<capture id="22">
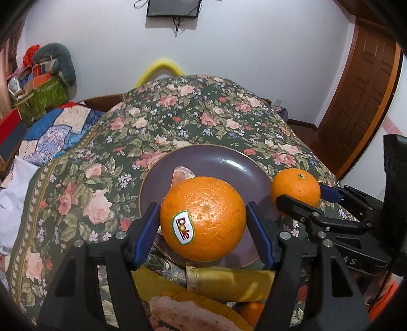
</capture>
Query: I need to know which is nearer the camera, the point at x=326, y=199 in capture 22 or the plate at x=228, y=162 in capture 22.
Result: point at x=326, y=199 in capture 22
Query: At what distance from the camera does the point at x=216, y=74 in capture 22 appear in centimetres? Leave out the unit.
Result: 127.2
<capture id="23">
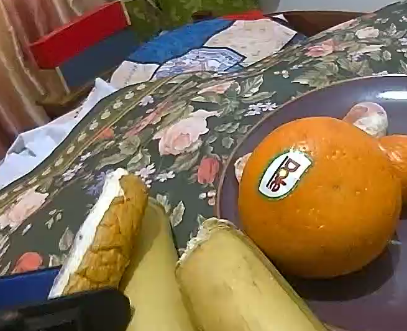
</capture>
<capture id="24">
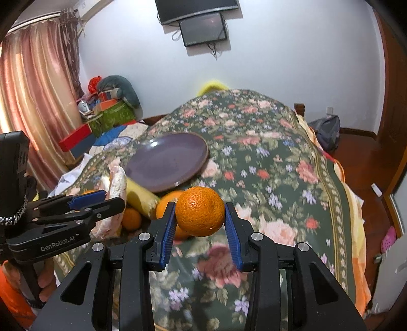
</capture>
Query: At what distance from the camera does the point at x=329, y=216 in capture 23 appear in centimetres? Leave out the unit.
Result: 12.7
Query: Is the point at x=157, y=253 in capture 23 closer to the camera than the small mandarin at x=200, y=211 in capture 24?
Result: no
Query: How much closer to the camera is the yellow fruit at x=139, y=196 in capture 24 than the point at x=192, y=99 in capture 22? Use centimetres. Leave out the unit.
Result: 22.1
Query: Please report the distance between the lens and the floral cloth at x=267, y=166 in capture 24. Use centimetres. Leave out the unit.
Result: 27.9
